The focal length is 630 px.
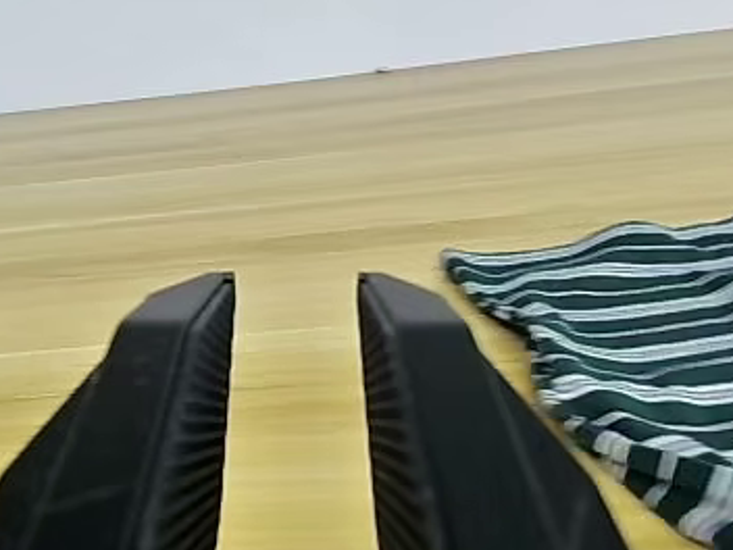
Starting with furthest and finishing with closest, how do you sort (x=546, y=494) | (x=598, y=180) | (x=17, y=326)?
(x=598, y=180), (x=17, y=326), (x=546, y=494)

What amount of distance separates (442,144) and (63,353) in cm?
37.0

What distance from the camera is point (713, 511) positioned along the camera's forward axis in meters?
0.232

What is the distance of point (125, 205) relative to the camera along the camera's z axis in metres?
0.484

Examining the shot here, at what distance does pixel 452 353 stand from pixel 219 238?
371mm

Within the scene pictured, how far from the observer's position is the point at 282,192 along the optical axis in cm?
49.1

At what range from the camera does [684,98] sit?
2.062 feet

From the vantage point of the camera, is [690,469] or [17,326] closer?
[690,469]

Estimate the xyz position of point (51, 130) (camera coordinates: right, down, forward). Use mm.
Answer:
(-365, -167, 678)

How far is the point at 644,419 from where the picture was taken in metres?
0.270

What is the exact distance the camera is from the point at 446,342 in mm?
76

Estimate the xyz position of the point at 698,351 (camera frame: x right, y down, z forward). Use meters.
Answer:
(0.148, 0.033, 0.316)

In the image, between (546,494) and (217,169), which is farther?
(217,169)

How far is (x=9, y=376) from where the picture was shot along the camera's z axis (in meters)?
0.307

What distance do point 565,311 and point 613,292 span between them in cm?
3.2

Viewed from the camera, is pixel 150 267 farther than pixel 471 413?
Yes

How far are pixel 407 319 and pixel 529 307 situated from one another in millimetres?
274

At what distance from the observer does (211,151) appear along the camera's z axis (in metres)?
0.584

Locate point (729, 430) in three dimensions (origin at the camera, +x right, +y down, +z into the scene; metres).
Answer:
(0.137, 0.058, 0.270)

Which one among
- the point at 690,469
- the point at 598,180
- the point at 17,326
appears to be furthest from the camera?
the point at 598,180

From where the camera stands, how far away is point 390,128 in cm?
61.7

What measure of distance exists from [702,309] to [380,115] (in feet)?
1.258

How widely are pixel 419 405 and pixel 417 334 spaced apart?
1.1cm
